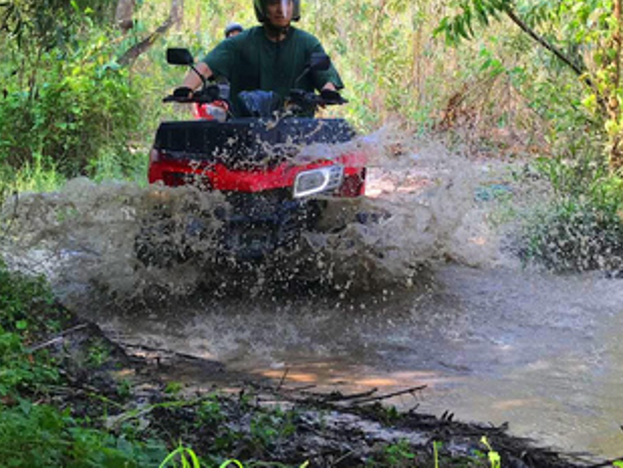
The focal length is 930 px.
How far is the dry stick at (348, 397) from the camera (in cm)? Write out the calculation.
Edge pixels: (326, 397), (375, 393)
Physical span: about 19.0 cm
Span in the image = sqrt((375 - 326)^2 + (397 - 393)^2) = 49 px
Depth = focal length * physical span / span in the image = 930 * 19.0 / 49 = 360.6 cm
